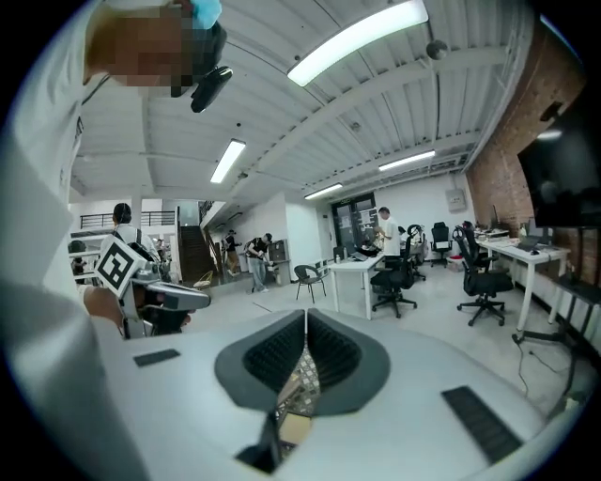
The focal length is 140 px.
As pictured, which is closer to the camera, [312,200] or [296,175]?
[296,175]

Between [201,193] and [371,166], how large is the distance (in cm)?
429.1

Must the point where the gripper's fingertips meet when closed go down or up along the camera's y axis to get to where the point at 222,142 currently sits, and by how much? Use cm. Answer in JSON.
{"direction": "up", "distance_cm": 157.8}

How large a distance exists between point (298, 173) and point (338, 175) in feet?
3.713

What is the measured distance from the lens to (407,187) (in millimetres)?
3859

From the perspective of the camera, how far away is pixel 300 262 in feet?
13.563

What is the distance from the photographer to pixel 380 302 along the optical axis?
1.850 meters

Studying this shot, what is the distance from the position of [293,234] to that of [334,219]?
219.6cm

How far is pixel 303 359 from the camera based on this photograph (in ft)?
1.686

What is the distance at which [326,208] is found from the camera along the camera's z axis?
5.409 m

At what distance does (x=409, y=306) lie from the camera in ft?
5.575

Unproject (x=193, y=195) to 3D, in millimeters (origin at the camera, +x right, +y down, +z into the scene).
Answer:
(-2789, -1081, 2927)

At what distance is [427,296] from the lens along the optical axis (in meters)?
1.809

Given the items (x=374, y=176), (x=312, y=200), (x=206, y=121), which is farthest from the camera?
(x=312, y=200)

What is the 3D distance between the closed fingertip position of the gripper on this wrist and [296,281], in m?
4.005

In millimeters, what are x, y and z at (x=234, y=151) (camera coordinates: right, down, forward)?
(-950, -1165, 1599)

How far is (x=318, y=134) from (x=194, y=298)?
8.739 feet

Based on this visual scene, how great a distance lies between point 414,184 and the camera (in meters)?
3.684

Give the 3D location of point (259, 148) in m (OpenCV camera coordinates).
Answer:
(-0.811, -1.591, 2.191)

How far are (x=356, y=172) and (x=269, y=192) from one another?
250.5 centimetres

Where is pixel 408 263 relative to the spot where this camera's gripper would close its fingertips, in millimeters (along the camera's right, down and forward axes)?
(1362, 270, 1527)

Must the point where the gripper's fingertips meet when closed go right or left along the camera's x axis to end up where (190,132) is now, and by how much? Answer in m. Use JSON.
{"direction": "left", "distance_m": 1.619}

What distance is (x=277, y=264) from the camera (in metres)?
3.775

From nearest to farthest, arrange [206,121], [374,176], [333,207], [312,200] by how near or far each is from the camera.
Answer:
[206,121] < [374,176] < [312,200] < [333,207]

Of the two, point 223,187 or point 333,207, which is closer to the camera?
point 223,187

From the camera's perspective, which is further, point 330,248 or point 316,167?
point 330,248

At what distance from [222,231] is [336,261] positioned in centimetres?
620.7
